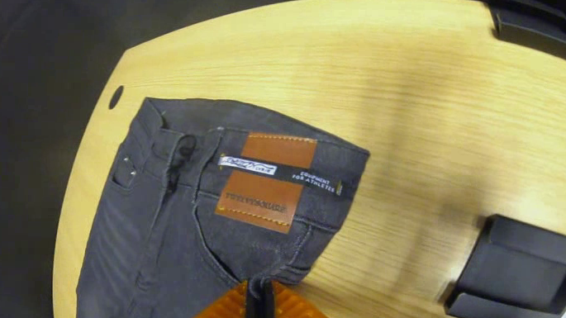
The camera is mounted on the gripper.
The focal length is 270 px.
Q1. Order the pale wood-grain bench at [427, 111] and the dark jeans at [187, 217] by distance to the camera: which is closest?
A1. pale wood-grain bench

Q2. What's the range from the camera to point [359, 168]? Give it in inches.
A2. 5.8

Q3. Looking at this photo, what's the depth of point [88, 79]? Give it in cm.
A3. 46.4

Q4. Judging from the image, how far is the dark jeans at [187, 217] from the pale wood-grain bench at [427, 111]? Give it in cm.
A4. 19.1

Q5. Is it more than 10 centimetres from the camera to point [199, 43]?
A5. Yes.

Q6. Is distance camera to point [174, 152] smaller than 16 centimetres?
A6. No.

